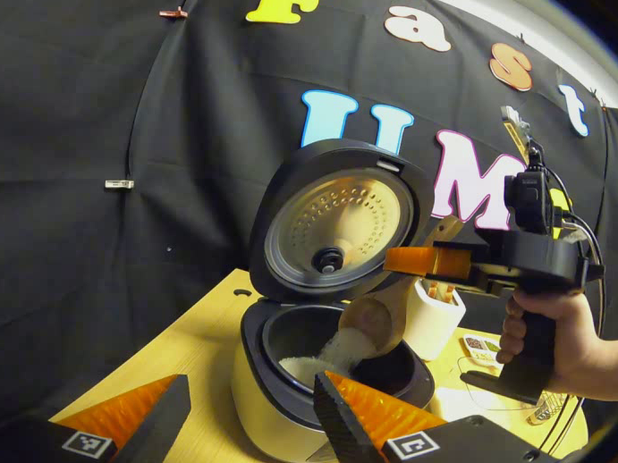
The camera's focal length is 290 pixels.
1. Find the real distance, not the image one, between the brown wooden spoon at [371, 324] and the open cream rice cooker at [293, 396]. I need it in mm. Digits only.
146
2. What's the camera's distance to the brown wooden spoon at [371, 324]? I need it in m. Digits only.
0.338
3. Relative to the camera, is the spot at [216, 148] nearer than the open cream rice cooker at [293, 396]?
No.
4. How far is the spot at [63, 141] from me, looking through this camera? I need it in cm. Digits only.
46.8
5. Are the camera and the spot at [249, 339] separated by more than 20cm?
Yes.
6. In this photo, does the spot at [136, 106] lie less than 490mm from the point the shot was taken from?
No.
